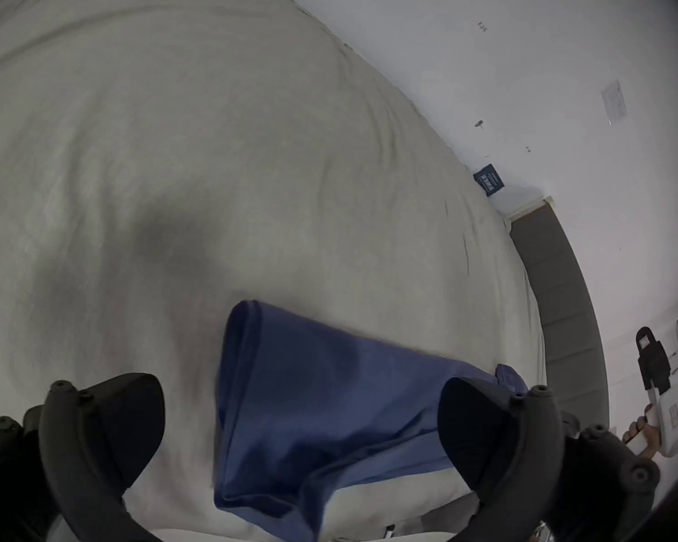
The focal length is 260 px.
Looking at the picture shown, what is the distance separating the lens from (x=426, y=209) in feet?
1.319

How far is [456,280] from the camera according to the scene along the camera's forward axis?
1.321 ft

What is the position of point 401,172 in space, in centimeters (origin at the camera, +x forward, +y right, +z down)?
(37.9, 10.2, -15.2)

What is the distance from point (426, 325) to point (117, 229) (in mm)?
302

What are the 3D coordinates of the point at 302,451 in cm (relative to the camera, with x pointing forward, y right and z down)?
(13.8, -1.9, 11.6)

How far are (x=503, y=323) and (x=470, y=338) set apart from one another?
0.877 feet

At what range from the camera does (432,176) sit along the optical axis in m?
0.502

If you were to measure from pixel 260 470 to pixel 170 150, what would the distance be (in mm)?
216

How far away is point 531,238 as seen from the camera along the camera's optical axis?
3.609ft

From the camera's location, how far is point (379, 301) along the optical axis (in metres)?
0.239

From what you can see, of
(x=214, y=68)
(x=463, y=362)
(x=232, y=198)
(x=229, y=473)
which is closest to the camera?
(x=229, y=473)

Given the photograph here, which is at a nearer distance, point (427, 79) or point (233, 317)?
point (233, 317)

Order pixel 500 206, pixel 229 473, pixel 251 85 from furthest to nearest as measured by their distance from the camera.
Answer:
1. pixel 500 206
2. pixel 251 85
3. pixel 229 473

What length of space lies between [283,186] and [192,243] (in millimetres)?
96

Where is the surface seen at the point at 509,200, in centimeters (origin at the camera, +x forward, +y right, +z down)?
(124.4, 99.3, -37.6)

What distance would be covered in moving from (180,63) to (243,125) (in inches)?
4.04

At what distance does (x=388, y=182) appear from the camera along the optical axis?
0.334 metres

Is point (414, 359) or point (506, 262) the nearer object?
point (414, 359)

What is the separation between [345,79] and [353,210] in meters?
0.343

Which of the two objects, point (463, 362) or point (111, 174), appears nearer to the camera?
point (111, 174)

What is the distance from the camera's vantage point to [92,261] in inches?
3.59

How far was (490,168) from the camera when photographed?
111.1cm

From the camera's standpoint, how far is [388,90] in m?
0.633
